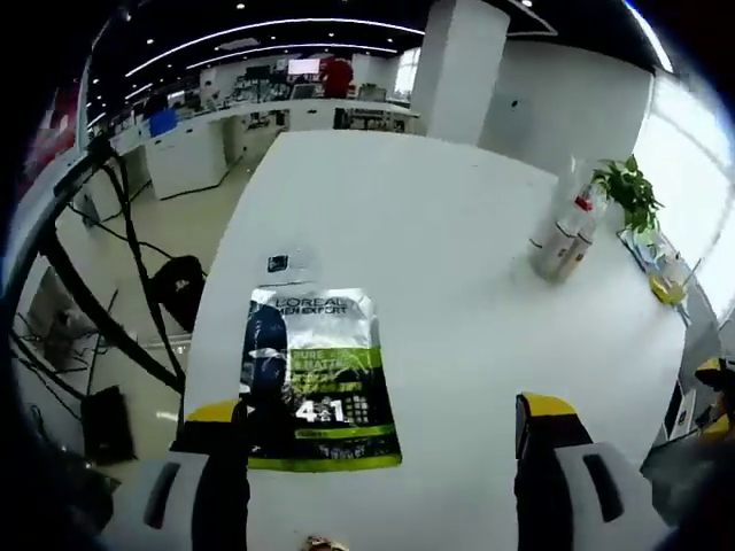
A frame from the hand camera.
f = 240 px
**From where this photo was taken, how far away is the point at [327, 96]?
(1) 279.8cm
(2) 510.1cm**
(1) 279.8cm

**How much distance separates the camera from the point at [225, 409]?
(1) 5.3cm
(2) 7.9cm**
(2) 7.9cm

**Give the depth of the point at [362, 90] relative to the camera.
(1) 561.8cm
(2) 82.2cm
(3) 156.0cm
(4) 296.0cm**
(4) 296.0cm

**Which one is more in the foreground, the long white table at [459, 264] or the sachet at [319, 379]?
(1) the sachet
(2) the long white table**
(1) the sachet

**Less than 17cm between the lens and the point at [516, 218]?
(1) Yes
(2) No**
(2) No

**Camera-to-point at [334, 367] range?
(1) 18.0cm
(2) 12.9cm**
(1) 18.0cm

